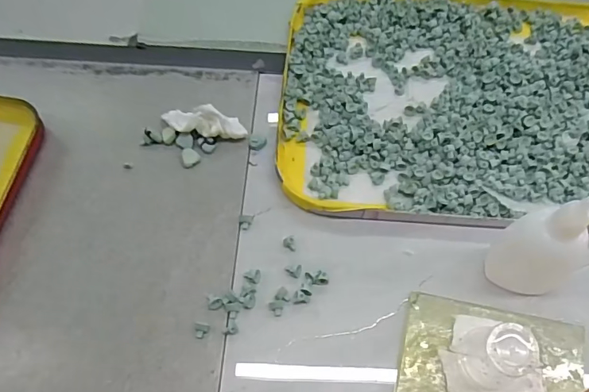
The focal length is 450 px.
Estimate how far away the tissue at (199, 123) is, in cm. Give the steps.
Opposite edges: (161, 118), (243, 125)
Physical size ≈ 5.6 cm
Apparent size = √((243 − 161)² + (125 − 118)²) = 82 px
Distance from the camera = focal length × physical size ÷ apparent size = 450 × 5.6 ÷ 82 = 30.7 cm
